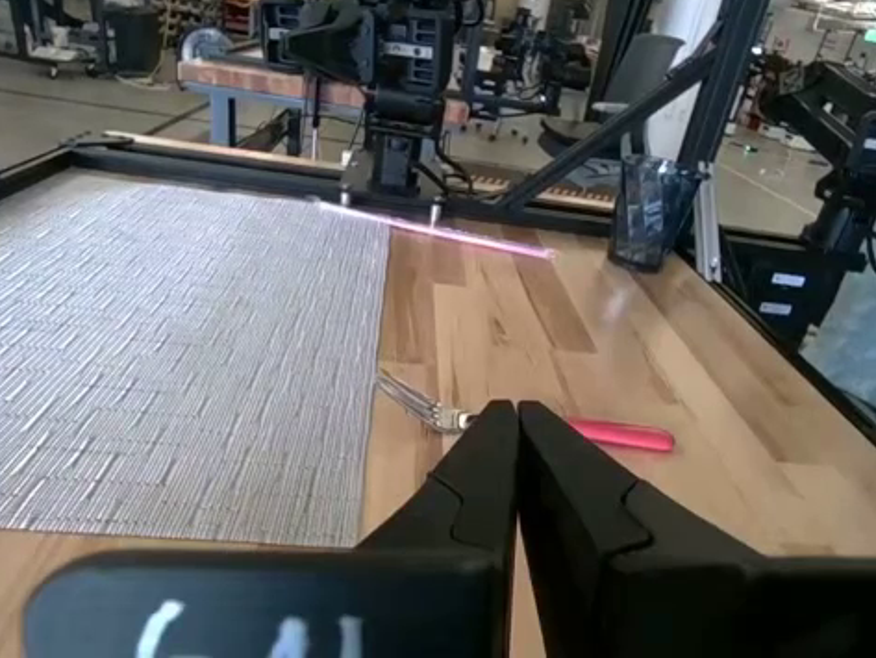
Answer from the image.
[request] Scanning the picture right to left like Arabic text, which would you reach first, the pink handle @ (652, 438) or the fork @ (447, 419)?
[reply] the pink handle
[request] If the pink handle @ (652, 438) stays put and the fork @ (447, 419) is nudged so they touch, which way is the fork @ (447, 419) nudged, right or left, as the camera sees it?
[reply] right
